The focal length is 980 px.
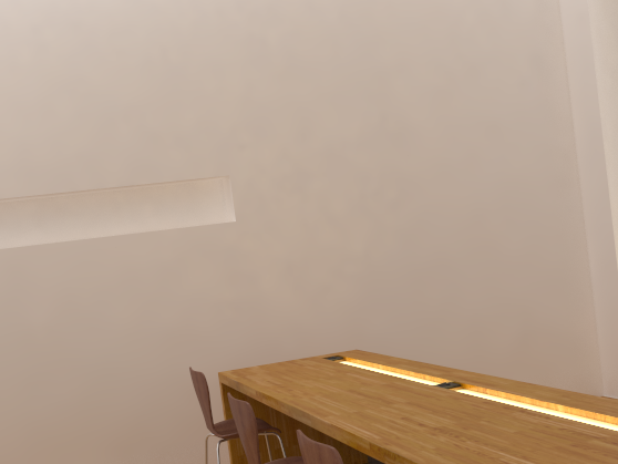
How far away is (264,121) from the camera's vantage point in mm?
5644

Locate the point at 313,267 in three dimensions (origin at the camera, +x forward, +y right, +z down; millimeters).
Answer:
(5680, 30, 206)

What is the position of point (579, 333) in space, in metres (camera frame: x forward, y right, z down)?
(6.14, 1.72, 0.64)

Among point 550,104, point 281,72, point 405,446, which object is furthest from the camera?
point 550,104

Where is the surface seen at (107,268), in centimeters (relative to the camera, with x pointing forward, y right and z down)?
(536, -109, 20)

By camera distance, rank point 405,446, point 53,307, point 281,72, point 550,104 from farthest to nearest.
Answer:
1. point 550,104
2. point 281,72
3. point 53,307
4. point 405,446

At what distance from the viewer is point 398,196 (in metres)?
5.85

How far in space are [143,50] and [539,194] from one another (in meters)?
2.54

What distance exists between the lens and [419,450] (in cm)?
258

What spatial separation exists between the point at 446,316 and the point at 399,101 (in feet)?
4.32

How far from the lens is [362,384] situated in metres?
3.91

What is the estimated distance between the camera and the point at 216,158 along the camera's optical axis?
556 cm

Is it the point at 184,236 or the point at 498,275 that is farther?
the point at 498,275

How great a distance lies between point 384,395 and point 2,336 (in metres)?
2.50

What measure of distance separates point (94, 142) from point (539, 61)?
2764mm

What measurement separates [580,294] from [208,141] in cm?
252

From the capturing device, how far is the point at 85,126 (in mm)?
5371

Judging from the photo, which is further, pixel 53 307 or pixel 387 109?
pixel 387 109

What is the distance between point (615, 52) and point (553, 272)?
348cm

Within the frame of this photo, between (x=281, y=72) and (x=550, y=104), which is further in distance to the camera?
(x=550, y=104)

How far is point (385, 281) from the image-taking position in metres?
5.80

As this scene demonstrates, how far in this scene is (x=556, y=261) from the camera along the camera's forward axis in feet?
20.1

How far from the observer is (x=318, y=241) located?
18.7 feet
